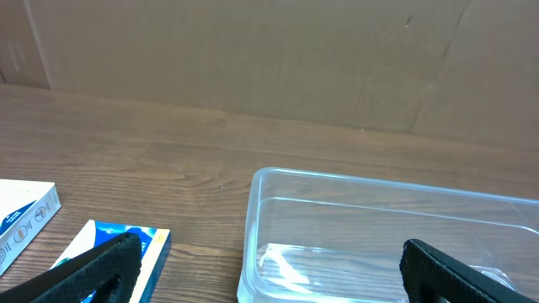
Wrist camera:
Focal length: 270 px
(1) Horizontally in the image, is the container at pixel column 332, row 222 on the left or the right of the white box at pixel column 29, row 197?
Solution: right
(2) Does 7 centimetres of forward motion overshoot the white box at pixel column 29, row 197, in terms of where the gripper's fingertips end up?
Solution: no
